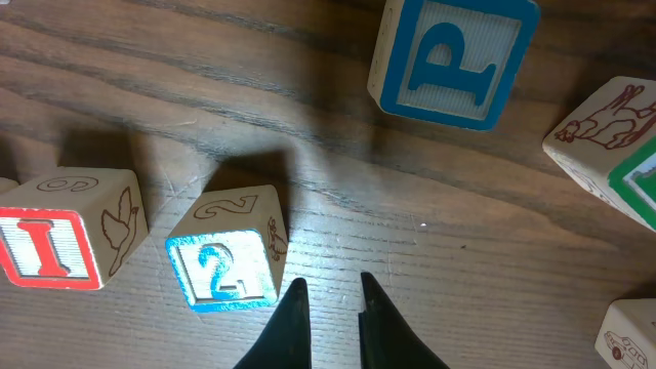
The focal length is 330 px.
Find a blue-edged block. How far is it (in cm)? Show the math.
Position in the image: (221, 271)
Opposite edges: (176, 276), (268, 267)
Apparent size = √((268 − 176)² + (276 − 267)²) = 92 px
Actual size ≈ 2.9 cm
Distance from the camera = focal length × actual size ÷ apparent size = 330 × 2.9 ÷ 92 = 10.4 cm
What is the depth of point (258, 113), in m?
0.111
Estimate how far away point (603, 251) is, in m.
0.133
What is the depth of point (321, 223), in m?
0.129
